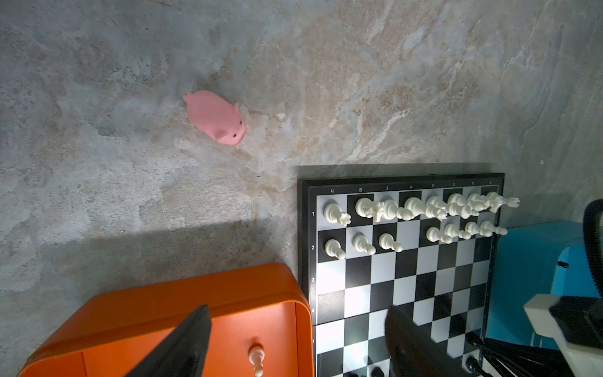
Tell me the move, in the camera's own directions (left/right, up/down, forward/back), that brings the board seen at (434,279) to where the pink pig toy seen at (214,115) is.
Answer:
left 23.3 cm, up 15.5 cm and back 10.1 cm
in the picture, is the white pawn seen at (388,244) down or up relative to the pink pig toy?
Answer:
down
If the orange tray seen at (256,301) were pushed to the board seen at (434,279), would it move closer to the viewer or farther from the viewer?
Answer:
farther
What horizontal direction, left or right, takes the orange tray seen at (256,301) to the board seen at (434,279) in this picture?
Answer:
right
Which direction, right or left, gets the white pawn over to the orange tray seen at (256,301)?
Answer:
left
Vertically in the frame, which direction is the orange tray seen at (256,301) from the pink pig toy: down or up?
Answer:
down
